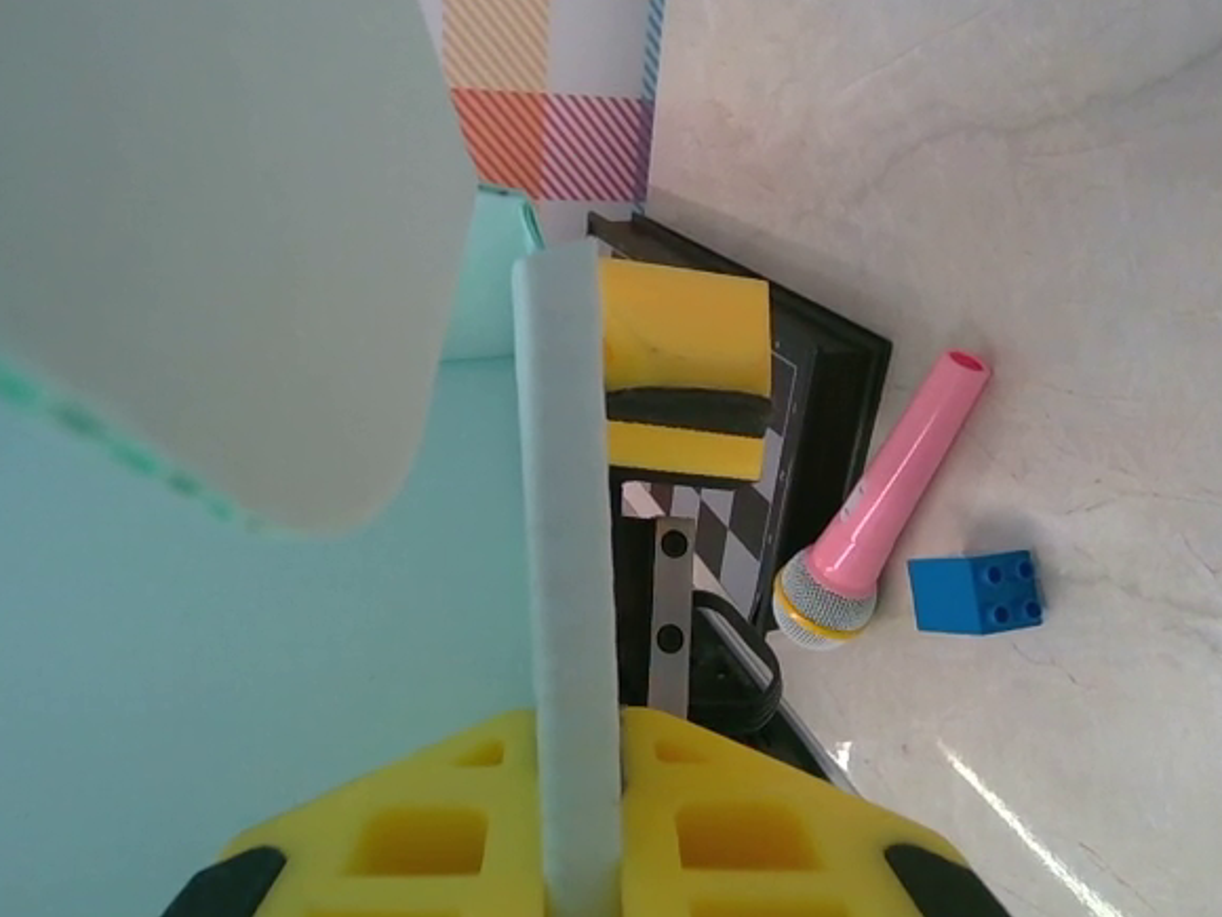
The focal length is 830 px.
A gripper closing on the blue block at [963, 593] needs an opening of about 3.0 centimetres.
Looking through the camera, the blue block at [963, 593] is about 33.8 centimetres away.
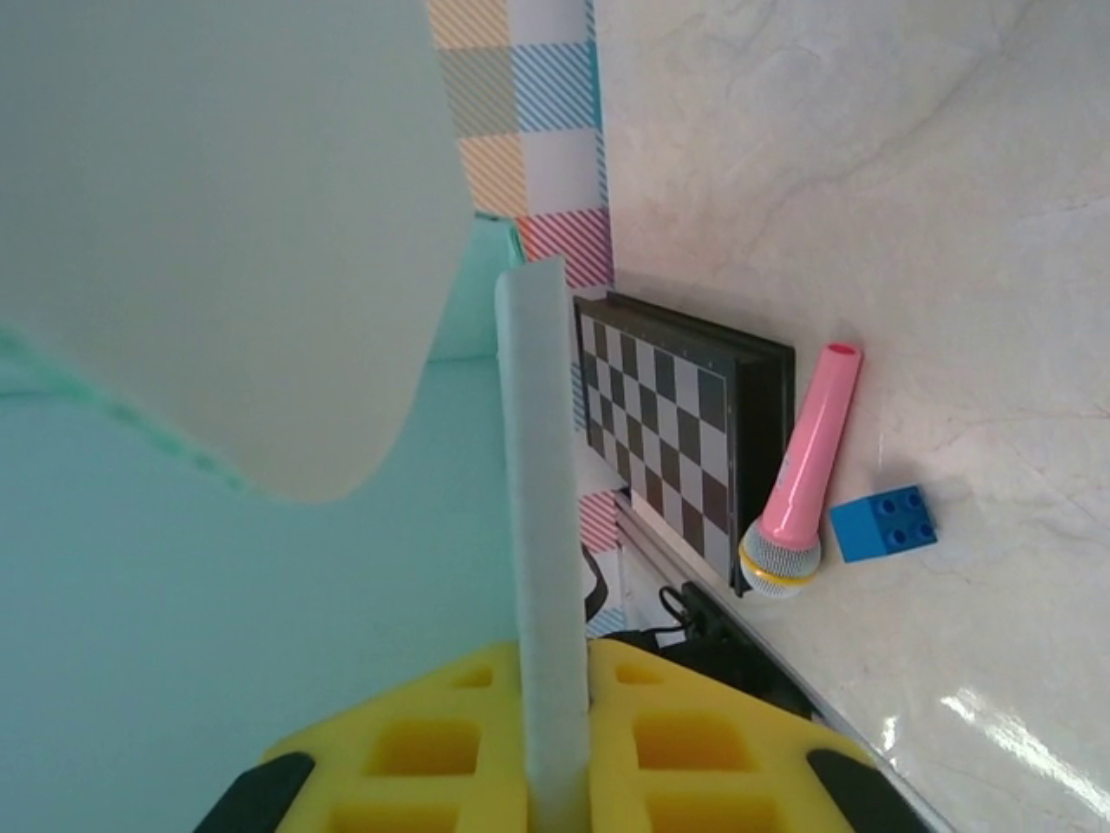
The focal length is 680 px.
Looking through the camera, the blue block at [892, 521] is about 34.8 centimetres away.
